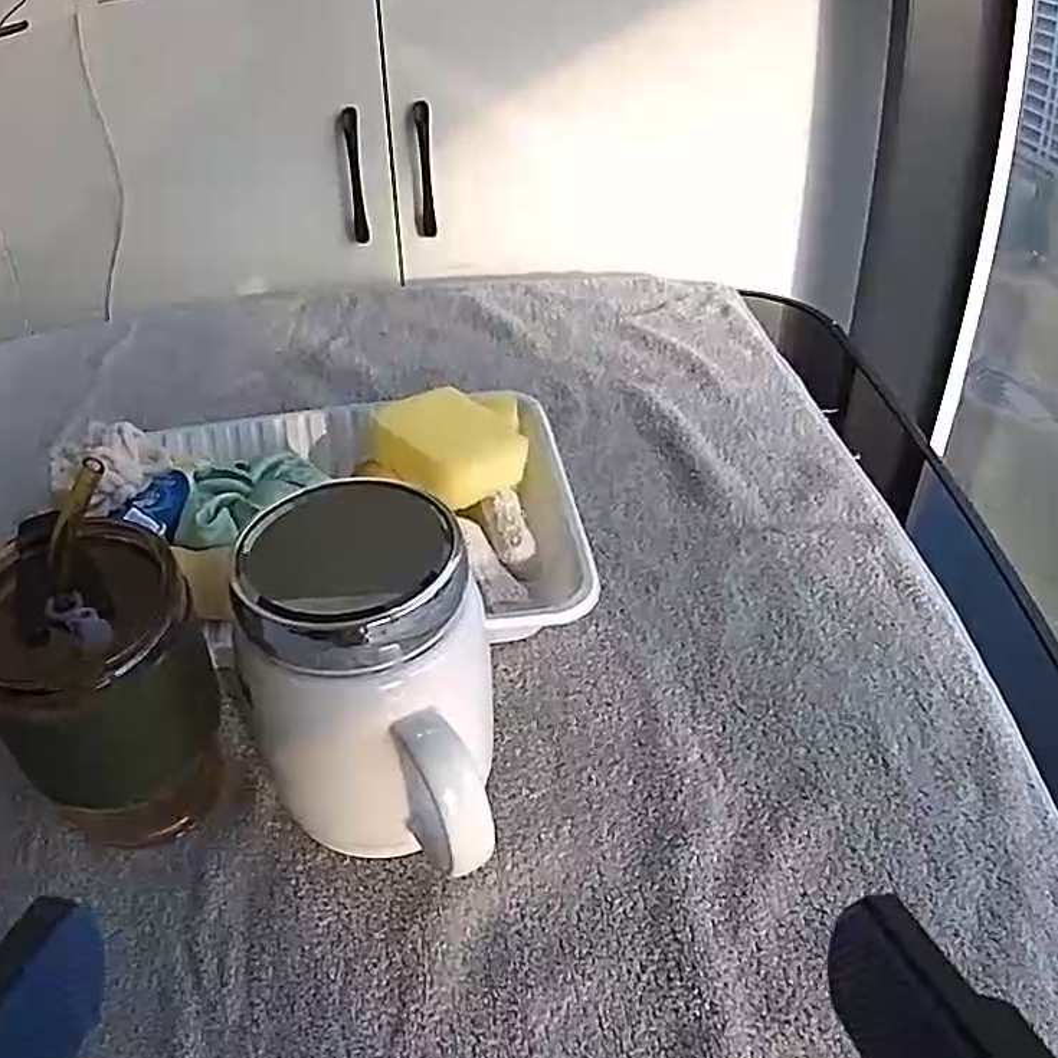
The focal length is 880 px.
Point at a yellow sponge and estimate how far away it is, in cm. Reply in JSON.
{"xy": [439, 441], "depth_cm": 41.3}
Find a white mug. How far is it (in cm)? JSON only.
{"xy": [359, 609], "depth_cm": 25.2}
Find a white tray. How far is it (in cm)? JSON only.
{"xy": [334, 441], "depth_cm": 50.6}
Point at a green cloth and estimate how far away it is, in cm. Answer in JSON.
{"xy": [231, 493], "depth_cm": 42.4}
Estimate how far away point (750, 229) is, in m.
0.743
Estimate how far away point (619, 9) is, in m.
0.595
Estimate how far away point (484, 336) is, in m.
0.623
